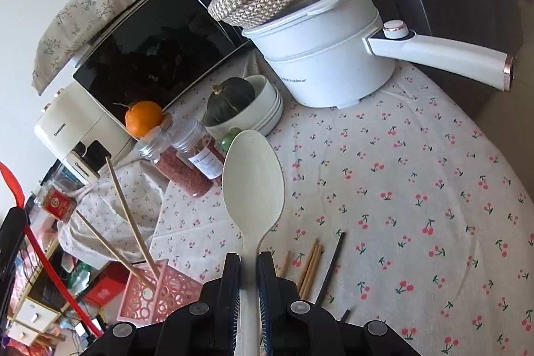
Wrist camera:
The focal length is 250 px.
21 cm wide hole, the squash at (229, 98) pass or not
Yes.
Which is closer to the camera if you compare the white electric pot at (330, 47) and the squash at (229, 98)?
The white electric pot.
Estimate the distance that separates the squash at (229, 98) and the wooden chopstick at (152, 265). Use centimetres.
Around 31.1 cm.
